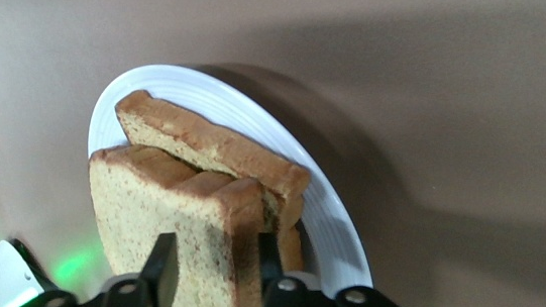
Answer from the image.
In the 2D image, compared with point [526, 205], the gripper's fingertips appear lower.
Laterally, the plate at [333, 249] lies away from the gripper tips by 5.1 cm right.
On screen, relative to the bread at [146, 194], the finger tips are lower.
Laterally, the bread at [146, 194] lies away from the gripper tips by 3.5 cm left.
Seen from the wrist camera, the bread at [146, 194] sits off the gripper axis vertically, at 1.6 cm up.
